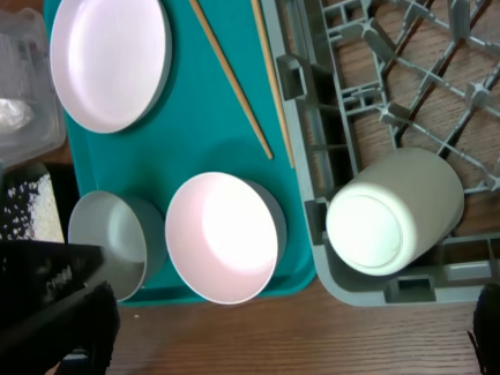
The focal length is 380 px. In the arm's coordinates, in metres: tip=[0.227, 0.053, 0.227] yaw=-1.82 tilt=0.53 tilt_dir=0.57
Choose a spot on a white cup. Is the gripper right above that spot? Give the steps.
White cup: at (396, 208)
Spot straight below the gripper: (381, 214)
Gap right in the image ≈ 0.008 m
Gap up in the image ≈ 0.004 m
Image right, in the arm's axes = (cos(yaw), sin(yaw)) = (cos(-1.82), sin(-1.82)) = (-0.247, -0.969)
Image up, in the arm's axes = (-sin(yaw), cos(yaw)) = (0.969, -0.247)
Move = gap right × image right + gap up × image up = 0.008 × (-0.247, -0.969) + 0.004 × (0.969, -0.247) = (0.002, -0.009) m
Target = tip + move = (0.227, 0.053) + (0.002, -0.009) = (0.229, 0.044) m
Distance to move = √(0.002² + (-0.009)²) = 0.009 m
Lined up (within 0.02 m)? 0.009 < 0.02, so yes
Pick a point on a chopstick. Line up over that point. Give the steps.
Chopstick: at (260, 137)
Spot straight below the gripper: (381, 214)
Gap right in the image ≈ -0.135 m
Gap up in the image ≈ 0.041 m
Image right, in the arm's axes = (cos(yaw), sin(yaw)) = (cos(-1.82), sin(-1.82)) = (-0.247, -0.969)
Image up, in the arm's axes = (-sin(yaw), cos(yaw)) = (0.969, -0.247)
Move = gap right × image right + gap up × image up = -0.135 × (-0.247, -0.969) + 0.041 × (0.969, -0.247) = (0.073, 0.121) m
Target = tip + move = (0.227, 0.053) + (0.073, 0.121) = (0.300, 0.174) m
Distance to move = √(0.073² + 0.121²) = 0.141 m
Lined up before the move (within 0.02 m)? 0.141 ≥ 0.02, so no
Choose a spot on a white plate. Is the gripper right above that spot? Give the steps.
White plate: at (111, 55)
Spot straight below the gripper: (381, 214)
Gap right in the image ≈ -0.335 m
Gap up in the image ≈ 0.137 m
Image right, in the arm's axes = (cos(yaw), sin(yaw)) = (cos(-1.82), sin(-1.82)) = (-0.247, -0.969)
Image up, in the arm's axes = (-sin(yaw), cos(yaw)) = (0.969, -0.247)
Move = gap right × image right + gap up × image up = -0.335 × (-0.247, -0.969) + 0.137 × (0.969, -0.247) = (0.215, 0.291) m
Target = tip + move = (0.227, 0.053) + (0.215, 0.291) = (0.442, 0.344) m
Distance to move = √(0.215² + 0.291²) = 0.362 m
Lined up (within 0.02 m)? 0.362 ≥ 0.02, so no
